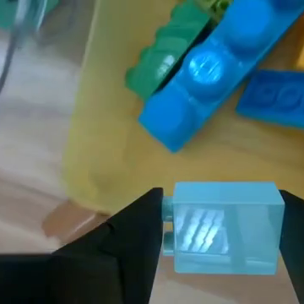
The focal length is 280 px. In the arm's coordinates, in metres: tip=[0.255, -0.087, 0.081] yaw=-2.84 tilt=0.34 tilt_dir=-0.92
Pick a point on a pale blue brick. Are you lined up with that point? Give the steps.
Pale blue brick: at (225, 228)
Where the gripper would land: (220, 199)
Gap right in the picture ≈ 0.002 m
Gap up in the picture ≈ -0.006 m
Picture right, in the arm's axes = (cos(yaw), sin(yaw)) = (cos(-2.84), sin(-2.84)) = (-0.955, -0.297)
Picture up, in the arm's axes = (-sin(yaw), cos(yaw)) = (0.297, -0.955)
Move = gap right × picture right + gap up × picture up = 0.002 × (-0.955, -0.297) + (-0.006) × (0.297, -0.955) = (-0.004, 0.005) m
Target = tip + move = (0.255, -0.087) + (-0.004, 0.005) = (0.251, -0.082) m
Length of the move = √((-0.004)² + 0.005²) = 0.006 m
Lined up (within 0.02 m)? 0.006 < 0.02, so yes
